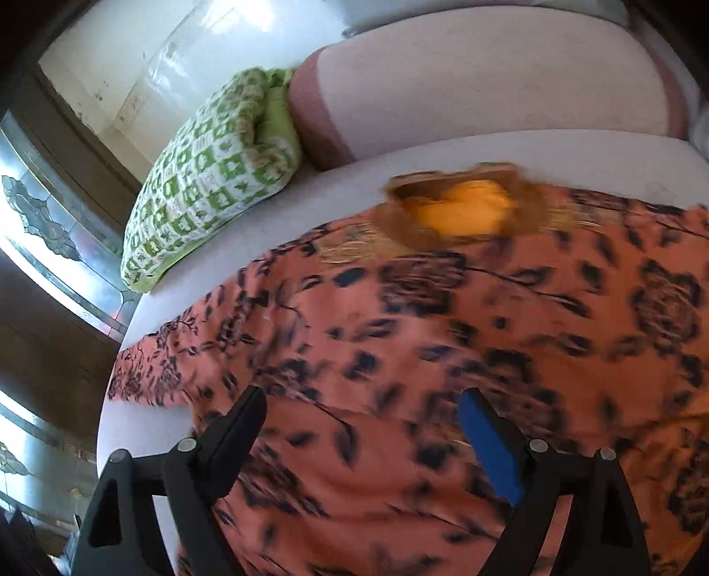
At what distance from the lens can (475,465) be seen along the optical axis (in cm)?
10.9

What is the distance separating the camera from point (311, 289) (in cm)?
22.3

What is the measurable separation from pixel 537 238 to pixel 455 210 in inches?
2.73

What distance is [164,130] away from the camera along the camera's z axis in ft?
2.032

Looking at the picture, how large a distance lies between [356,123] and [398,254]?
28.2cm

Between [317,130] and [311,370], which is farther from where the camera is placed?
[317,130]

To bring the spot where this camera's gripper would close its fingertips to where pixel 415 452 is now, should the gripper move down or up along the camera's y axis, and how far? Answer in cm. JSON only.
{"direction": "down", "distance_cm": 3.7}

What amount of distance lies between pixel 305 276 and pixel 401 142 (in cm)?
26.7

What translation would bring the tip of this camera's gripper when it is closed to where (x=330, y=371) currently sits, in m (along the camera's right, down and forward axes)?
(-0.019, 0.003, 0.044)

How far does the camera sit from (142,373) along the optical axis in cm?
30.3

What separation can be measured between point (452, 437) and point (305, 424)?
0.091 meters

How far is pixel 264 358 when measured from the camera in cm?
20.7

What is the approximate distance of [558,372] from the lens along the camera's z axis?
112 mm

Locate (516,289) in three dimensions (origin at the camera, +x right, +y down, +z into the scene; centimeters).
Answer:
(9.6, -1.3, 14.6)

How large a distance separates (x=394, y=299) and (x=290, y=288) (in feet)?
0.333

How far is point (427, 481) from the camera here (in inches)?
4.49

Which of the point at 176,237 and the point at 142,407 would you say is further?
the point at 176,237

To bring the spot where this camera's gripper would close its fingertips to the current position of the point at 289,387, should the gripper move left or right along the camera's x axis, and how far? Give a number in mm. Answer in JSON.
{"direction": "left", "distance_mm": 49}

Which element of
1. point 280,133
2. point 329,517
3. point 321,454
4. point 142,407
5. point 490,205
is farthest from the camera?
point 280,133

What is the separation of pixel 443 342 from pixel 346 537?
4.92 inches

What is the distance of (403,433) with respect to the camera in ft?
0.438

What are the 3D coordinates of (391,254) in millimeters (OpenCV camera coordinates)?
(25, -43, 203)

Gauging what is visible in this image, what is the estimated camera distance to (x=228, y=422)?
8.1 cm

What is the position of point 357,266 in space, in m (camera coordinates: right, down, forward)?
(-0.001, -0.035, 0.211)

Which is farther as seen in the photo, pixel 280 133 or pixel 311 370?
pixel 280 133

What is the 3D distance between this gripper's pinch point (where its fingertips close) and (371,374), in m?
0.032

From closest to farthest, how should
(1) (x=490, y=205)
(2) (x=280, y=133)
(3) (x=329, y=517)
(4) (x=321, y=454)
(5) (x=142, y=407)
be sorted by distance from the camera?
(3) (x=329, y=517) → (4) (x=321, y=454) → (1) (x=490, y=205) → (5) (x=142, y=407) → (2) (x=280, y=133)
